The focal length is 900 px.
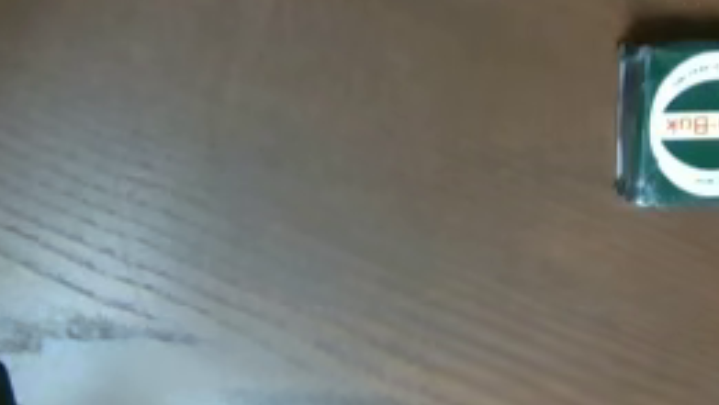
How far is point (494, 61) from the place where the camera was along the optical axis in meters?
0.343

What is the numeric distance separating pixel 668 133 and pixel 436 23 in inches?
3.84

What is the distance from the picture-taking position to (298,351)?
0.357m

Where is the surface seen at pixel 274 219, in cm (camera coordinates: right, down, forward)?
(-3.1, 0.5, 34.7)

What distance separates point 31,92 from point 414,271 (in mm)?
157

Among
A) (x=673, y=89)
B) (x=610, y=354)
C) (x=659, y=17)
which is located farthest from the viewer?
(x=610, y=354)

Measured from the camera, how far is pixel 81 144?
336mm

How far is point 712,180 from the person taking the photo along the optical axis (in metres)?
0.334

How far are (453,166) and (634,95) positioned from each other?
75 mm

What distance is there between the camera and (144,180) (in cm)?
34.0

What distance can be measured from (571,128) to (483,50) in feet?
0.156

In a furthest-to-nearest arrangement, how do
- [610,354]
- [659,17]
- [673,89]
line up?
[610,354] → [659,17] → [673,89]

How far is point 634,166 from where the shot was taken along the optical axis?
33.5 centimetres

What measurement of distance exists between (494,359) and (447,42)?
128 millimetres

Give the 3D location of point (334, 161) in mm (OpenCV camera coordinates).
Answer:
(-9, -16, 345)

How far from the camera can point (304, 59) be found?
33.7 centimetres

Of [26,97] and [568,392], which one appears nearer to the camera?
[26,97]

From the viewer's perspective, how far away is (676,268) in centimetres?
36.5

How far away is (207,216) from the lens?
0.345 m

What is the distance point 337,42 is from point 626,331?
0.167 m

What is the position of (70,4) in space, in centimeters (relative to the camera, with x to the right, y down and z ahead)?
(-10.3, -7.2, 32.6)

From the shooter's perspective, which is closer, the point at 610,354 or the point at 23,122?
the point at 23,122
